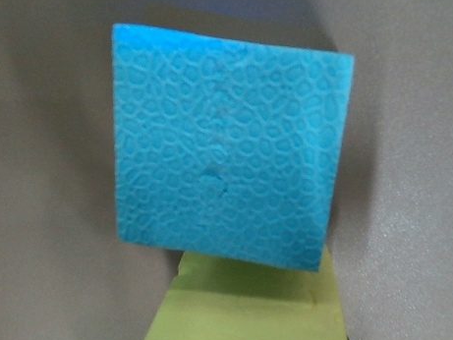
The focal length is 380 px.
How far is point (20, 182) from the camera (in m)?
0.175
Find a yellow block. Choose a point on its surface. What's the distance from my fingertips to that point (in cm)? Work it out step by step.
Where the fingertips would meet: pixel (256, 319), depth ≈ 16.4 cm
Yellow block: pixel (250, 338), depth ≈ 11.2 cm
Ahead = object depth − fingertip depth = 11.2 − 16.4 = -5.2 cm
Right of the fingertips ≈ 0.2 cm
Down from the fingertips ≈ -1.3 cm
Straight-line distance = √(ahead² + right² + down²) = √((-5.2)² + 0.2² + (-1.3)²) = 5.4 cm
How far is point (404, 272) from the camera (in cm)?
17.3
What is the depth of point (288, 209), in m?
0.101
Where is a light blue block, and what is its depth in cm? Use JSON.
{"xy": [226, 170], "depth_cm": 10.0}
